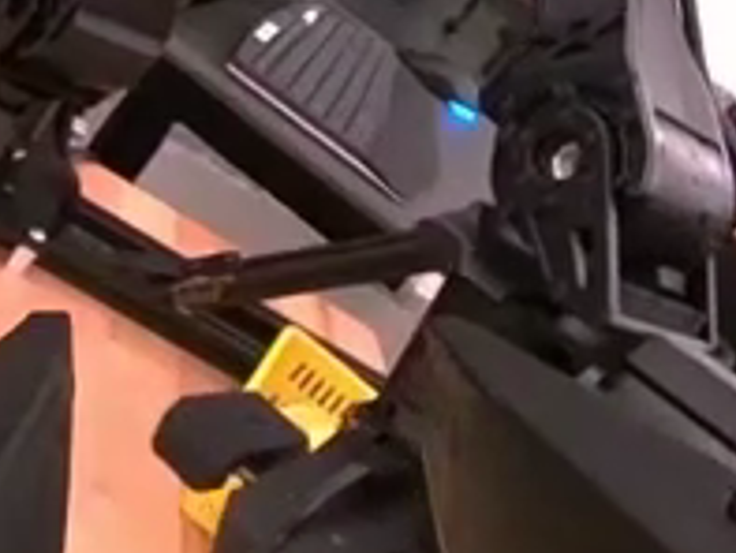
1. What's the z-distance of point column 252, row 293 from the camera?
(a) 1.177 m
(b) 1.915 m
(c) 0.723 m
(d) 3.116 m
(c) 0.723 m
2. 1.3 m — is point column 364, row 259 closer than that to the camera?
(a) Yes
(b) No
(a) Yes
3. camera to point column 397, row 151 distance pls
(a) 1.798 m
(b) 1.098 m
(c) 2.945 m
(b) 1.098 m
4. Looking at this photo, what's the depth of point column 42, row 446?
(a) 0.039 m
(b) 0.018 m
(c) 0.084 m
(c) 0.084 m
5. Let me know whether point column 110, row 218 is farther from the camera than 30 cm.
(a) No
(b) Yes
(b) Yes
